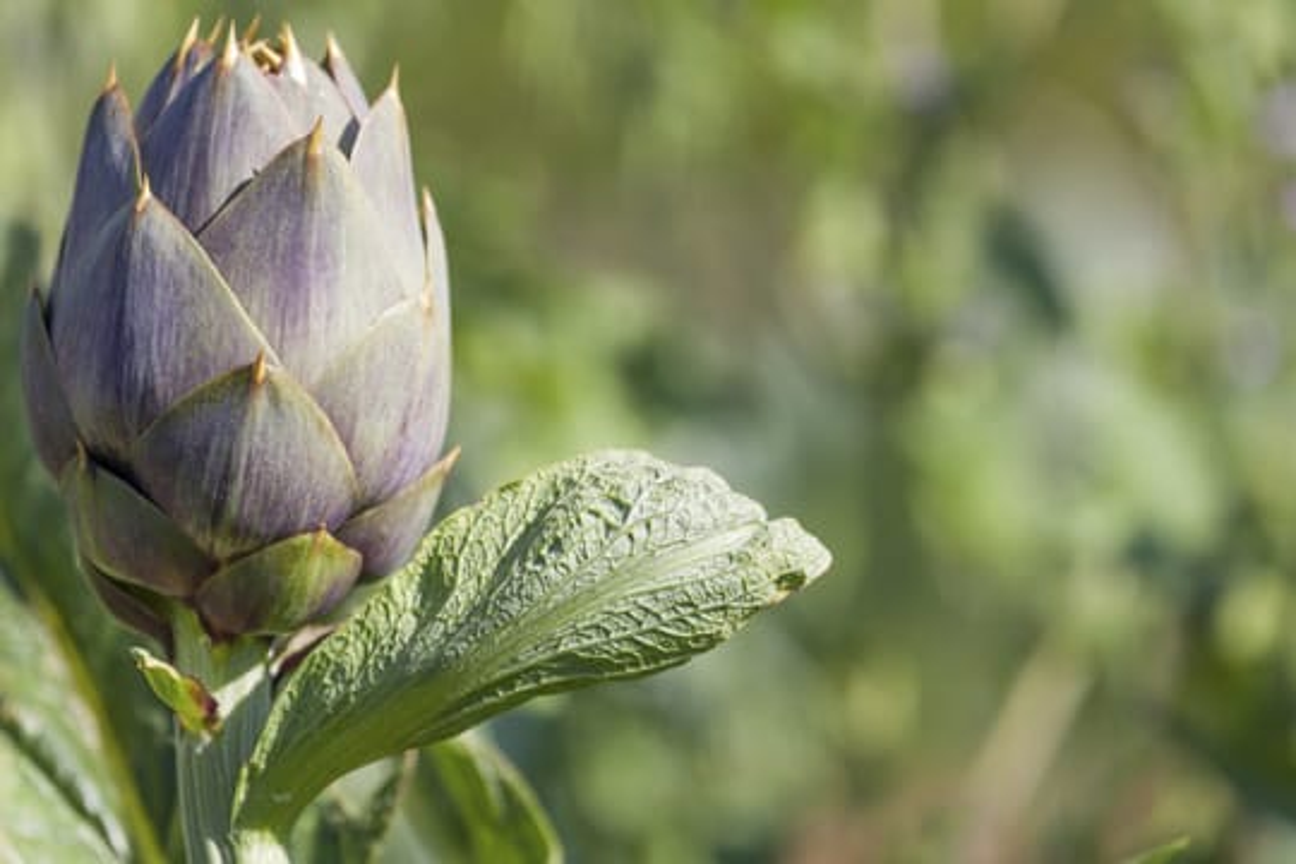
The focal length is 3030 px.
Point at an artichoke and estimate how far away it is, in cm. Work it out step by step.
Location: (243, 339)
Endpoints: (229, 637), (253, 37)
Apparent span = sqrt((253 - 229)**2 + (637 - 37)**2) = 600 px
True span ~ 10.7 cm
Distance from the camera = focal length * true span / apparent span = 3030 * 10.7 / 600 = 54.0 cm
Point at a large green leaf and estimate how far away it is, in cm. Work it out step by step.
Location: (529, 615)
Endpoints: (246, 774), (754, 505)
Apparent span = sqrt((754 - 246)**2 + (774 - 505)**2) = 575 px
True span ~ 10.4 cm
Distance from the camera = focal length * true span / apparent span = 3030 * 10.4 / 575 = 54.8 cm
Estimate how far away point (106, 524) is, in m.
0.546
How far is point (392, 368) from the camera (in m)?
0.541
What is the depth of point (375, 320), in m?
0.539
